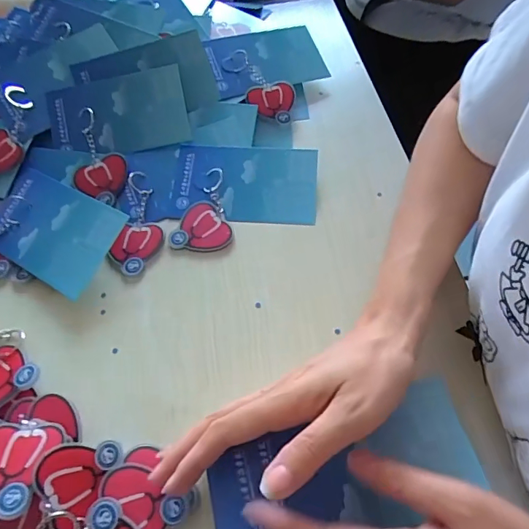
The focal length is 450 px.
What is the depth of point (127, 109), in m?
0.45
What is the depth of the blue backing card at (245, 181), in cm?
42.6
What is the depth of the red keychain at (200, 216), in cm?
41.1
